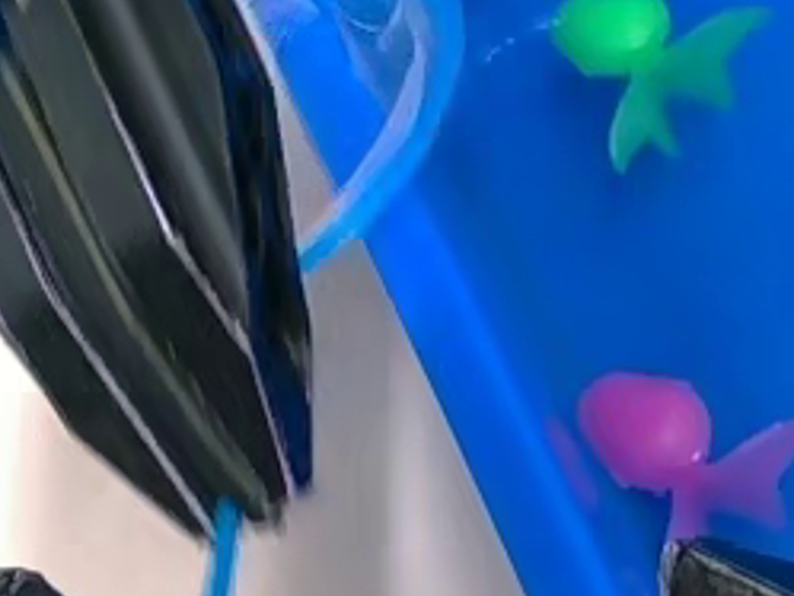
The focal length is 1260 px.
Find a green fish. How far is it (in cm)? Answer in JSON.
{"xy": [610, 30], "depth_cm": 21.7}
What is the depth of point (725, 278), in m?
0.210
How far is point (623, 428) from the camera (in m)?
0.193
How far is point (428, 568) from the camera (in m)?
0.229
